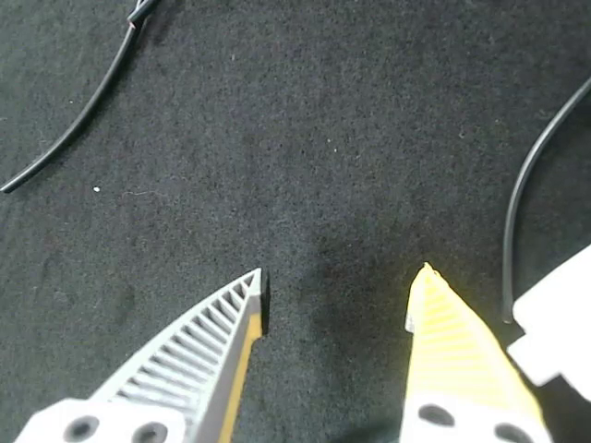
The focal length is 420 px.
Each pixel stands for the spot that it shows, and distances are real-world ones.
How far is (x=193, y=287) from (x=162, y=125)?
0.213ft

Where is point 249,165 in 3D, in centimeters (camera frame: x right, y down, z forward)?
(-1.3, -1.9, 15.3)

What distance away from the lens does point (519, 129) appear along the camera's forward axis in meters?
0.127

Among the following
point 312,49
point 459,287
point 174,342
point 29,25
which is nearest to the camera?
point 174,342

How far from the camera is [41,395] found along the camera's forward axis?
173 millimetres

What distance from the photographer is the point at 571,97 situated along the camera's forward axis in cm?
12.3

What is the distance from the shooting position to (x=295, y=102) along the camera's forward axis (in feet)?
0.493

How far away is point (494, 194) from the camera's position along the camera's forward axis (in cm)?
12.7

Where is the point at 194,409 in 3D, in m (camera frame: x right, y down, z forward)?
(-0.017, 0.035, 0.077)

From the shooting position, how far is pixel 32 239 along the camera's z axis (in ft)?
0.598

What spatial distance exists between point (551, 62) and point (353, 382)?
0.116 metres

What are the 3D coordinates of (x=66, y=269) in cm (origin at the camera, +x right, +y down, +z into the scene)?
(-9.1, 2.2, 17.5)

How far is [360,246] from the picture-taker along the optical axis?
13.8 cm

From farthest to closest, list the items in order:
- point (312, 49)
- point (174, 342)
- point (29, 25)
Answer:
point (29, 25) → point (312, 49) → point (174, 342)

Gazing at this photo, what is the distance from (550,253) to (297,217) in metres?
0.077

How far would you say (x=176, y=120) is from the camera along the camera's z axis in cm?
16.5

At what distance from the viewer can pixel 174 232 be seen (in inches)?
6.32

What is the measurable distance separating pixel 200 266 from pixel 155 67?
3.26 inches

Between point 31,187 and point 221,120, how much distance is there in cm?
9.4

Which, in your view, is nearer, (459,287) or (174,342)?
(174,342)

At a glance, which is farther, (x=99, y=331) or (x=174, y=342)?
(x=99, y=331)

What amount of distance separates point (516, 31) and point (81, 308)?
185 millimetres

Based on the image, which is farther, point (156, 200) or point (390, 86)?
point (156, 200)
